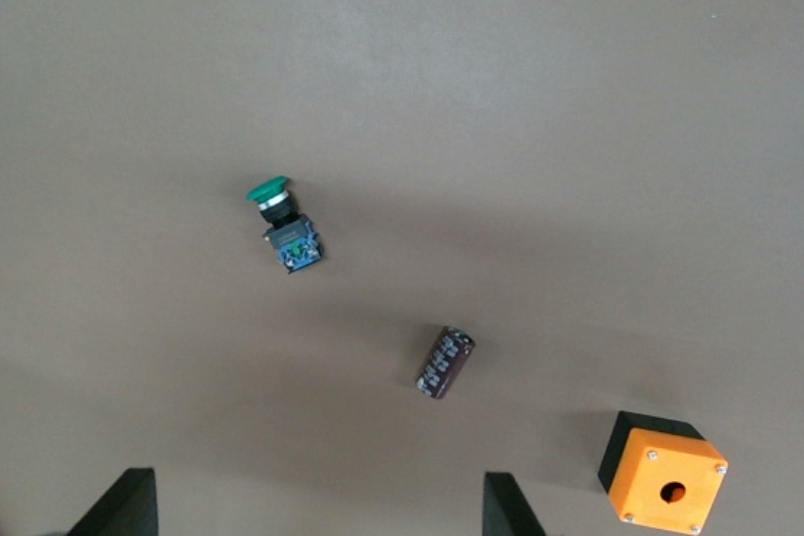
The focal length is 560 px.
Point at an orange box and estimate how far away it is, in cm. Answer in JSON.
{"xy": [664, 471], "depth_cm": 47.2}
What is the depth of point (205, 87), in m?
0.473
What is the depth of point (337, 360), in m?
0.535
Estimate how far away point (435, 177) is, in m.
0.480
